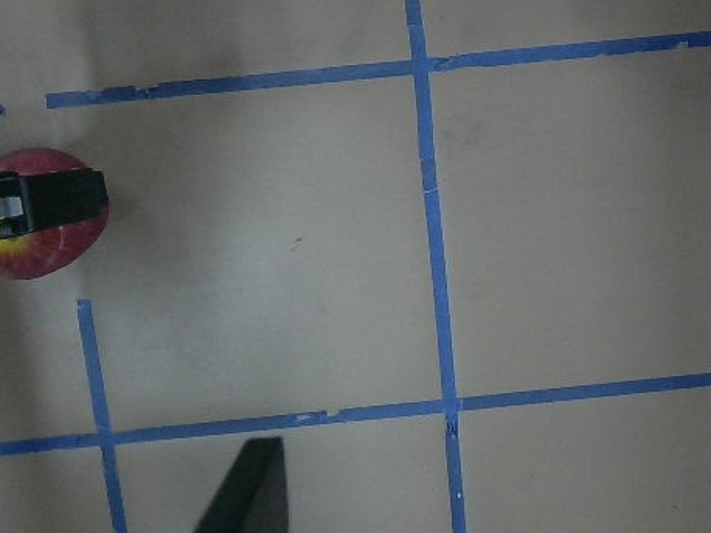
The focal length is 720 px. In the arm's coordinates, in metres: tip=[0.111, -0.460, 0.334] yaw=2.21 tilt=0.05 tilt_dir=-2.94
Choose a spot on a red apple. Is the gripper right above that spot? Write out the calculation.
Red apple: at (31, 255)
Where the gripper would land: (455, 243)
Gap right in the picture ≈ -0.251 m
Gap up in the picture ≈ 0.008 m
Picture right, in the arm's axes = (cos(yaw), sin(yaw)) = (cos(2.21), sin(2.21)) = (-0.597, 0.803)
Picture up, in the arm's axes = (-sin(yaw), cos(yaw)) = (-0.803, -0.597)
Move = gap right × picture right + gap up × picture up = -0.251 × (-0.597, 0.803) + 0.008 × (-0.803, -0.597) = (0.143, -0.206) m
New position = tip + move = (0.111, -0.460) + (0.143, -0.206) = (0.254, -0.666) m
Length of the move = √(0.143² + (-0.206)²) = 0.251 m
Lined up (within 0.02 m)? 0.251 ≥ 0.02, so no
